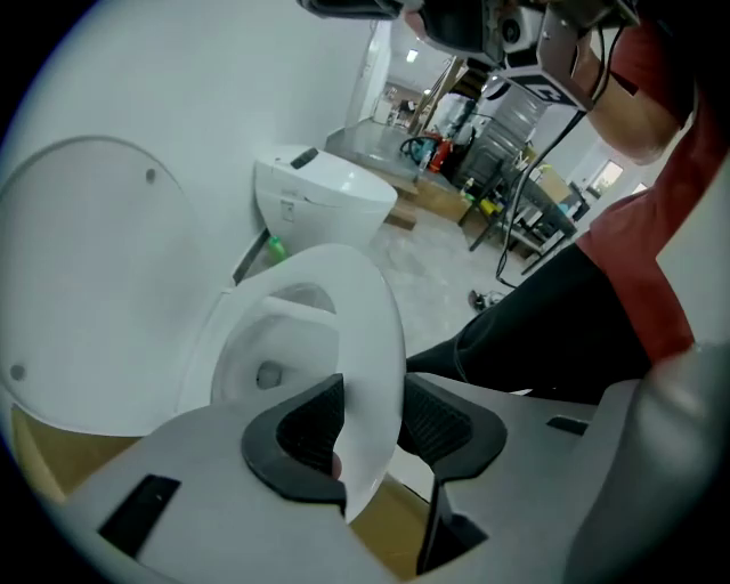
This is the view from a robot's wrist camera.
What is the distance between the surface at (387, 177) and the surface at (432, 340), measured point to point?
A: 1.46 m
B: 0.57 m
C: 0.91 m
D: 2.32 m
A

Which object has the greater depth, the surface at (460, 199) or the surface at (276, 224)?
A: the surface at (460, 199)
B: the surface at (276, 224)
A

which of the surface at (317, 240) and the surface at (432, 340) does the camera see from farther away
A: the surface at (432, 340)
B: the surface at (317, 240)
A

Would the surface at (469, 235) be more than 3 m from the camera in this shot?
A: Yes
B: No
B

